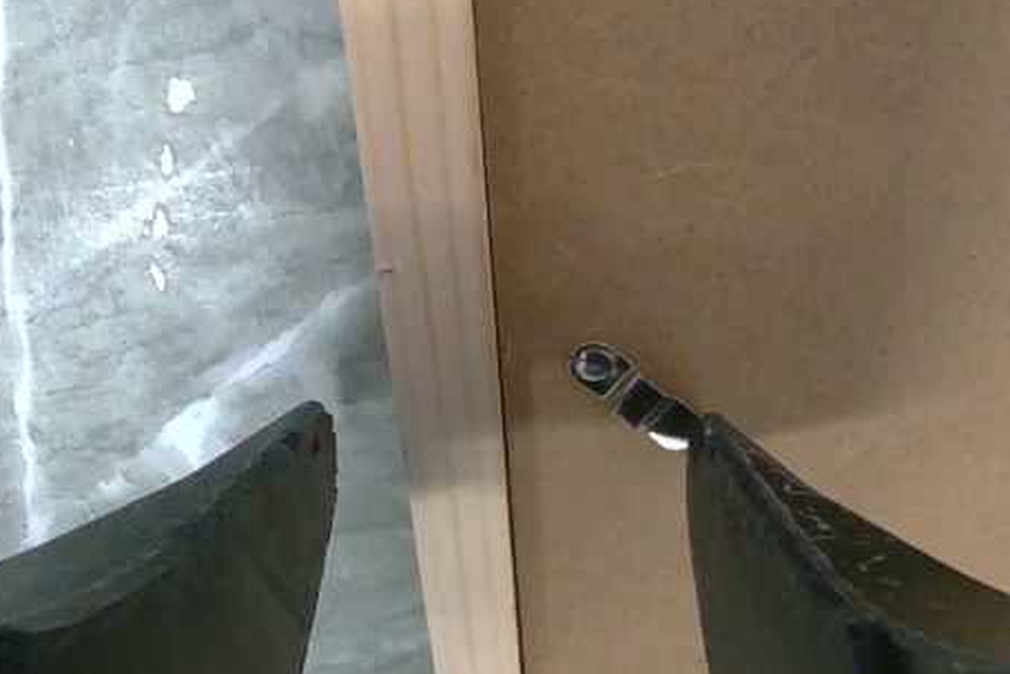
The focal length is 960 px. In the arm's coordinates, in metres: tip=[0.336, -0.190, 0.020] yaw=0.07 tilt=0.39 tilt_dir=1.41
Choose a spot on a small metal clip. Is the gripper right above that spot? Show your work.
Small metal clip: pixel (658, 417)
Going straight down, the gripper lands at: (509, 426)
Error right in the image ≈ 0.024 m
Error up in the image ≈ -0.002 m
Image right, in the arm's axes = (cos(yaw), sin(yaw)) = (cos(0.07), sin(0.07)) = (0.998, 0.070)
Image up, in the arm's axes = (-sin(yaw), cos(yaw)) = (-0.070, 0.998)
Move = error right × image right + error up × image up = 0.024 × (0.998, 0.070) + (-0.002) × (-0.070, 0.998) = (0.024, 0.000) m
New position = tip + move = (0.336, -0.190) + (0.024, 0.000) = (0.360, -0.190) m
Distance to move = √(0.024² + 0.000²) = 0.024 m
Lined up (within 0.02 m)? 0.024 ≥ 0.02, so no
